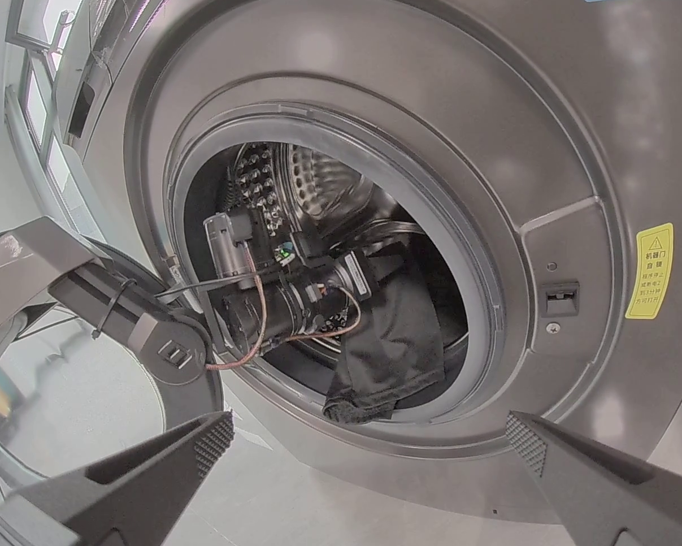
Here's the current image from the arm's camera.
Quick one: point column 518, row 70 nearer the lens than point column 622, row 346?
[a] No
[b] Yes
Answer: [b] Yes
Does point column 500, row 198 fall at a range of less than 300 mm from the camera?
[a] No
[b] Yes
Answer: [b] Yes
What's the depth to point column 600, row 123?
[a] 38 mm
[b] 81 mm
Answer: [b] 81 mm
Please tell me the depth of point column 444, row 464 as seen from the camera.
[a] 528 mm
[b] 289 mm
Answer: [b] 289 mm
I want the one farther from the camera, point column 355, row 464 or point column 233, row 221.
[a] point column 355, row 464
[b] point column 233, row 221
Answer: [a] point column 355, row 464
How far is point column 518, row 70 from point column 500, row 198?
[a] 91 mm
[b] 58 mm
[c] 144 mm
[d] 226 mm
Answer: [b] 58 mm
